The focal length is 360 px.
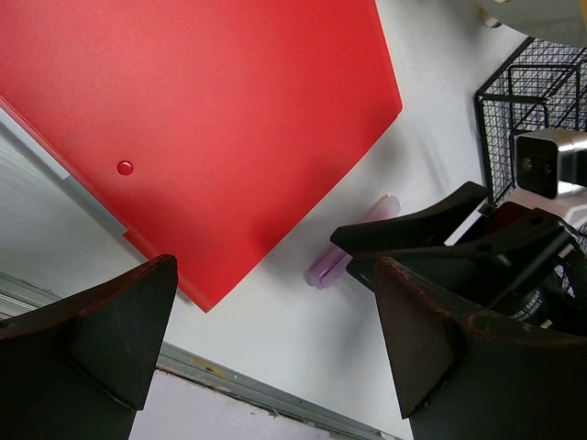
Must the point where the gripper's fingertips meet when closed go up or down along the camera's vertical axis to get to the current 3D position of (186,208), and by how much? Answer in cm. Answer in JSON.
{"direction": "up", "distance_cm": 2.6}

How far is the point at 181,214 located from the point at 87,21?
0.108 m

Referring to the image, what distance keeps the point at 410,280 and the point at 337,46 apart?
207mm

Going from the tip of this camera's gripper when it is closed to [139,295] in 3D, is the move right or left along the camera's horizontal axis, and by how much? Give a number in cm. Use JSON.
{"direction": "left", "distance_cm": 4.2}

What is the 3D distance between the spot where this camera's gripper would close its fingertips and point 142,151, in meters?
0.103

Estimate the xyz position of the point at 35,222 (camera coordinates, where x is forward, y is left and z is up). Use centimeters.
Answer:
(19.1, 13.5, 0.1)

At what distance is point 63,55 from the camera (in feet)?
0.532

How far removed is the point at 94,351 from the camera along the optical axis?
0.290 feet

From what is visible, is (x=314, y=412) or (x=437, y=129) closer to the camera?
(x=437, y=129)

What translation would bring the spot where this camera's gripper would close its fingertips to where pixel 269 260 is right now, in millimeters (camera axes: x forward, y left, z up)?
(149, 9, -14)

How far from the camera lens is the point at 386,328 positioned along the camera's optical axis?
130 millimetres

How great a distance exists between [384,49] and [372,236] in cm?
15.2

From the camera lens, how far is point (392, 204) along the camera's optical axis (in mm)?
358

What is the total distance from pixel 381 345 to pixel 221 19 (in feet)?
1.338

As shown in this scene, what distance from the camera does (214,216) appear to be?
235 millimetres

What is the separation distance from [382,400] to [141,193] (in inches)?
18.78

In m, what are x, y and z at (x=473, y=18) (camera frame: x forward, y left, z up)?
(0.346, -0.182, 0.199)

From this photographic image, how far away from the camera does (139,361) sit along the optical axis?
115 mm

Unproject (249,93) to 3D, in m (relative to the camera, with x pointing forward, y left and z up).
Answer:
(0.226, 0.023, 0.082)

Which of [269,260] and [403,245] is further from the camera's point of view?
[269,260]

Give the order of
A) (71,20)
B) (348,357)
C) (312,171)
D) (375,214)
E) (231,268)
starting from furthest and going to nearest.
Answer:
(348,357) > (375,214) > (312,171) > (231,268) > (71,20)

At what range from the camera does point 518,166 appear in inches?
10.46

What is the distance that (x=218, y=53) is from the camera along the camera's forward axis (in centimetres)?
20.7

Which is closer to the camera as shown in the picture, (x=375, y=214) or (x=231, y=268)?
(x=231, y=268)

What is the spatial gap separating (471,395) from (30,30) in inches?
8.05

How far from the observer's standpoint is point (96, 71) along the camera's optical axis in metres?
0.172

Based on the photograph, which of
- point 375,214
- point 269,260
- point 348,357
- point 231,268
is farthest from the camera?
point 348,357
